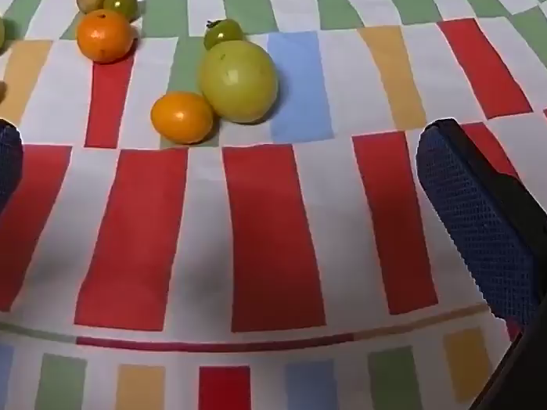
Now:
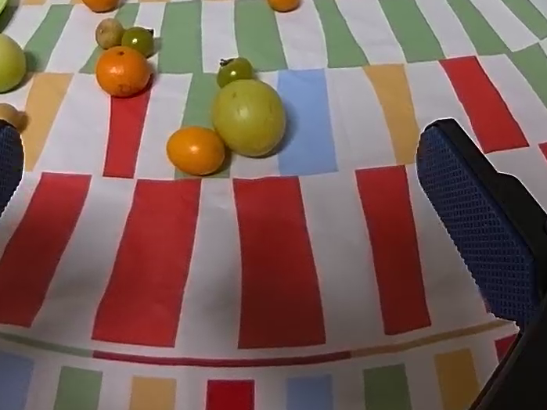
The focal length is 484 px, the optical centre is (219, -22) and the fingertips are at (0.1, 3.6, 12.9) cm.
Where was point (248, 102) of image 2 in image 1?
[237, 65]
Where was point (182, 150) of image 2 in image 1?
[167, 117]
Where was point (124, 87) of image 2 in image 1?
[106, 52]
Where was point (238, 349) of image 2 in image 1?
[231, 332]
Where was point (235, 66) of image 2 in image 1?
[223, 28]
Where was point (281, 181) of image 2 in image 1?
[274, 149]
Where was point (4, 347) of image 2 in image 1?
out of view
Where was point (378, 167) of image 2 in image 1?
[376, 133]
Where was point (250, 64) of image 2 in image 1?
[239, 26]
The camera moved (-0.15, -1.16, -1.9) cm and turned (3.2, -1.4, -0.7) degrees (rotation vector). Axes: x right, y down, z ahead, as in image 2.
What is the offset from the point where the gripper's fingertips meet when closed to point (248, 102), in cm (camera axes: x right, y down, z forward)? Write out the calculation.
Same point in image 1: (237, 65)
Lens distortion: small
Without the rotation = (237, 65) rotated by (-3.2, 1.4, 0.7) degrees = (248, 94)
Shift in y = 94 − 102 = -8 px, too small to triangulate
Depth ≈ 29.8 cm
Right of the camera ≈ 1.8 cm
Down from the camera ≈ 7.8 cm
From the fingertips = (right, down, depth) − fingertips = (1.8, 7.8, 29.8) − (0.1, 3.6, 12.9) = (1.7, 4.2, 16.9) cm
If I closed now, would that point be between the fingertips? no
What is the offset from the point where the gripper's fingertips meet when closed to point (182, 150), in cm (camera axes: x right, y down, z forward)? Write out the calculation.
Same point in image 1: (167, 117)
Lens distortion: small
Without the rotation = (167, 117) rotated by (-3.2, 1.4, 0.7) degrees = (176, 146)
Shift in x = 176 − 182 = -6 px, too small to triangulate
Depth ≈ 29.0 cm
Right of the camera ≈ -2.4 cm
Down from the camera ≈ 10.8 cm
From the fingertips = (right, down, depth) − fingertips = (-2.4, 10.8, 29.0) − (0.1, 3.6, 12.9) = (-2.5, 7.2, 16.1) cm
If I closed now, would that point be between the fingertips? no
